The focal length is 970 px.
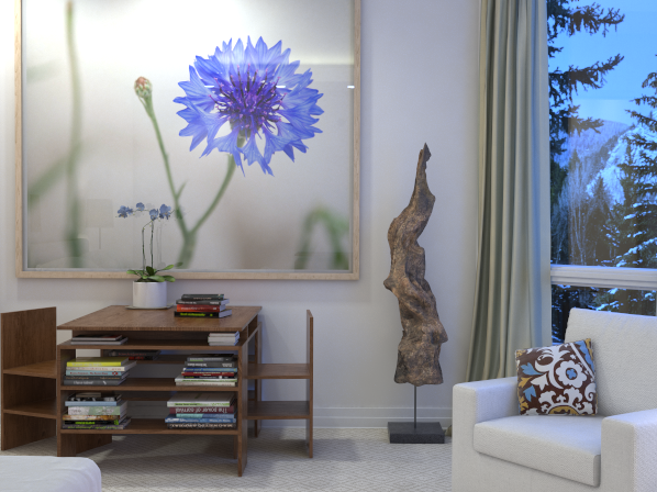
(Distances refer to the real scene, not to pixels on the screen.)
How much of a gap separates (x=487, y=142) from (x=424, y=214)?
480 millimetres

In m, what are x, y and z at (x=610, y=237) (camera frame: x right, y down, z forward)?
(1.26, -0.04, 4.34)

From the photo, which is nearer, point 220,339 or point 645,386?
point 645,386

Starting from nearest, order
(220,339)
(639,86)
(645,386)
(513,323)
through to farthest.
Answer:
(645,386) → (220,339) → (639,86) → (513,323)

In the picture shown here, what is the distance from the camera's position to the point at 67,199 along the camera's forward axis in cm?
478

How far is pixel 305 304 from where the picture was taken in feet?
15.7

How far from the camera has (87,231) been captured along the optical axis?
15.7ft

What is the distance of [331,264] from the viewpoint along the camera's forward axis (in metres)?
4.77

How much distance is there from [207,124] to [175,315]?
3.37ft

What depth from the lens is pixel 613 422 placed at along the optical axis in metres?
2.86

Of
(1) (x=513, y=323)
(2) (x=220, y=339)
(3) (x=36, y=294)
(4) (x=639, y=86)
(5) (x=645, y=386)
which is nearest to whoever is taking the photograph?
(5) (x=645, y=386)

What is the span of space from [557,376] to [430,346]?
1125 mm

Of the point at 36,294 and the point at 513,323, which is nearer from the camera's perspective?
the point at 513,323

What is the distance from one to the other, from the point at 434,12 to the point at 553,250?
4.23 feet

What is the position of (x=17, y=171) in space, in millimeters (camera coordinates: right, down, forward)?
(-1518, -362, 4763)

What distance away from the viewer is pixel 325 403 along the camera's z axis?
4800 mm

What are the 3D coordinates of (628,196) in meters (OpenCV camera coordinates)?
(1.32, -0.22, 4.27)

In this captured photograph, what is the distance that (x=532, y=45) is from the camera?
4.43 metres

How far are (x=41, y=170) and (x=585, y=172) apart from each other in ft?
8.53

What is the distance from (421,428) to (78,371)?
5.31 feet

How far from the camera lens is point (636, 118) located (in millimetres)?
4236

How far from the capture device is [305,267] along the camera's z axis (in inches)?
188

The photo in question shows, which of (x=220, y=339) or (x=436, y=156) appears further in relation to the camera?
(x=436, y=156)
